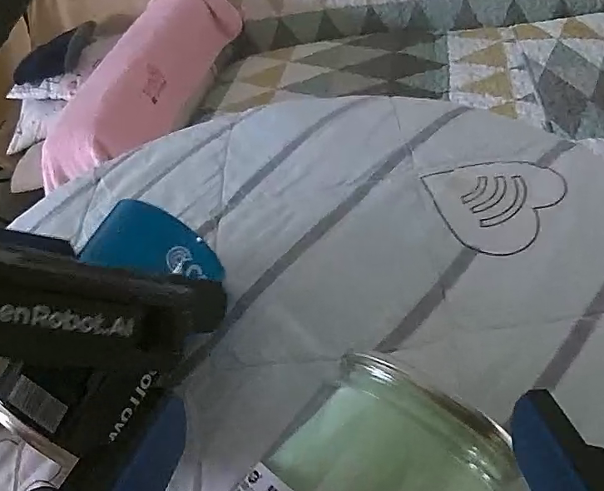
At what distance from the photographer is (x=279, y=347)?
0.696 feet

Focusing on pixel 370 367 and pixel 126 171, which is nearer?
pixel 370 367

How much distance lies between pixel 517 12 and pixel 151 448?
44.22 inches

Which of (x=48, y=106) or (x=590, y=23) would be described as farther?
(x=48, y=106)

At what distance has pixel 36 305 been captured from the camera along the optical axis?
9.1 centimetres

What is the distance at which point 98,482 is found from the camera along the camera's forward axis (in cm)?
8.0

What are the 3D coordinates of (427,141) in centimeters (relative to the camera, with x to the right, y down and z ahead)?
(6.6, -5.6, 26.5)

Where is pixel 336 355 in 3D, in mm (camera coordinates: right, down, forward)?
(13, 44, 200)

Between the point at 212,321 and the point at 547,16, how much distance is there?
3.525 ft

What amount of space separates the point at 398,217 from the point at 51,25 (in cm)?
150.4

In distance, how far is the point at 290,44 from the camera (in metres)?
1.139

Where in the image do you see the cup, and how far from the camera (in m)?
(152, 248), 0.207 m

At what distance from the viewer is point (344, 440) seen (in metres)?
0.119

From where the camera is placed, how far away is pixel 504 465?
0.117 meters

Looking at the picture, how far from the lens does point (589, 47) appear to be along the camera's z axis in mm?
826

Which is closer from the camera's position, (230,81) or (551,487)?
(551,487)

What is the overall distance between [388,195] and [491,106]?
0.649m

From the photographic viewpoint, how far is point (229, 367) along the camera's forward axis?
0.702 feet
